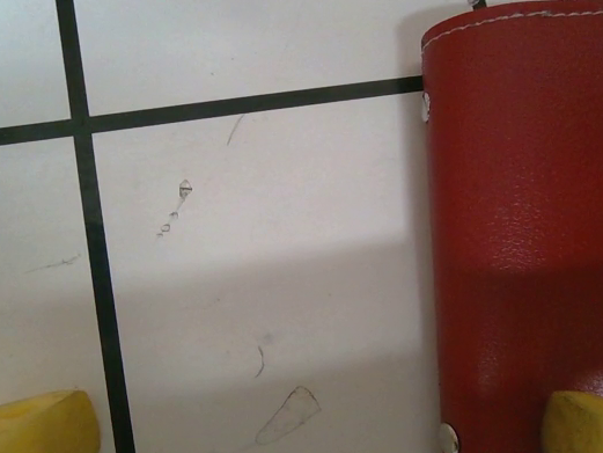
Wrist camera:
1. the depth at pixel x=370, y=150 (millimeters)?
109 millimeters
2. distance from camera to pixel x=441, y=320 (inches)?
4 inches
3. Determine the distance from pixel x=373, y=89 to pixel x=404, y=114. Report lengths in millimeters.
10 millimeters
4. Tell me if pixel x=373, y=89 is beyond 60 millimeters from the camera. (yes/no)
yes
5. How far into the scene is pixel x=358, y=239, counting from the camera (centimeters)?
10 centimeters
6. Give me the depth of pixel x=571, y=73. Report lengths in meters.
0.09 meters
